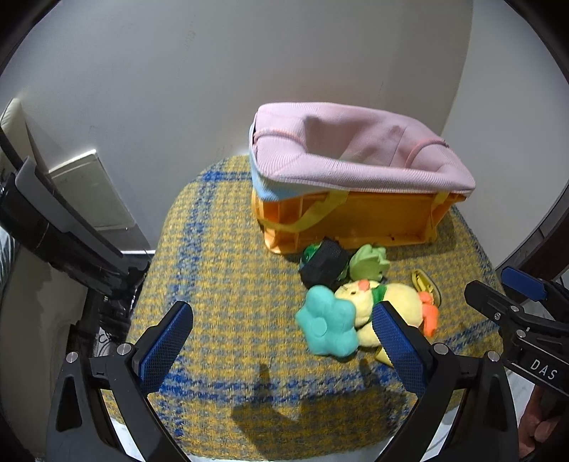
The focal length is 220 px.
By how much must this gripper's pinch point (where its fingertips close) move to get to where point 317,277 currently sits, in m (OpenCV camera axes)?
(0.038, 0.010, 0.106)

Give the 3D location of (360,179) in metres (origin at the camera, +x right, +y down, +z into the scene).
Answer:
(0.071, -0.053, 0.189)

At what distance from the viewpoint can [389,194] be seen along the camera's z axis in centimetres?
22.3

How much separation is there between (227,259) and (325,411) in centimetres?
22.6

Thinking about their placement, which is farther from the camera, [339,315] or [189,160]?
[189,160]

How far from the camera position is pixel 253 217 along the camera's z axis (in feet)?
1.11

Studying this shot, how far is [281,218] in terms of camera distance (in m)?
0.26

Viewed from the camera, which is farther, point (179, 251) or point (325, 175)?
point (179, 251)

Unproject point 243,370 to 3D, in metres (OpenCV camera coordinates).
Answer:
(-0.044, 0.143, 0.202)

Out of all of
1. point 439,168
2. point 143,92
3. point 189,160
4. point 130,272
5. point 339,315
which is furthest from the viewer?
point 130,272

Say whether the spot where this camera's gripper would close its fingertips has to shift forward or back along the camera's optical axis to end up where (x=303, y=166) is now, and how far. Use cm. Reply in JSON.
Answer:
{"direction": "forward", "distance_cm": 5.8}

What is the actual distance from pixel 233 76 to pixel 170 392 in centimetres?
50.7

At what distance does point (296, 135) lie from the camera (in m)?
0.23

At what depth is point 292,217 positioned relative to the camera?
0.796 ft

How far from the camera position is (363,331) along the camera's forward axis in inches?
7.76

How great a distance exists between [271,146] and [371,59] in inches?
12.66

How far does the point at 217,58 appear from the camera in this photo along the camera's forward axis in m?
0.29

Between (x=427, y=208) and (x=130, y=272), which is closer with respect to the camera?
(x=427, y=208)

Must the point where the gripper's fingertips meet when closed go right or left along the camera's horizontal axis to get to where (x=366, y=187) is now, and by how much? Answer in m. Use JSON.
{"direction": "right", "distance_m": 0.079}

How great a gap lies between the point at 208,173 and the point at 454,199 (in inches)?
16.92

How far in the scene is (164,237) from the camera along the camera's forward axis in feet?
1.02

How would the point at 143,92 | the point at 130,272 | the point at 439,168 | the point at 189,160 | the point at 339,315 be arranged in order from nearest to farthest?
the point at 339,315 → the point at 439,168 → the point at 143,92 → the point at 189,160 → the point at 130,272

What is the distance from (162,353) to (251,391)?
0.17 meters

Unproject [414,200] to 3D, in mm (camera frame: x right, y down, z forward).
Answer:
(164, -47, 237)

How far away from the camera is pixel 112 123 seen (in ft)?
1.14

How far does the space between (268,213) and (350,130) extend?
0.20m

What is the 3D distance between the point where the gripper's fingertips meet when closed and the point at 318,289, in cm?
9.3
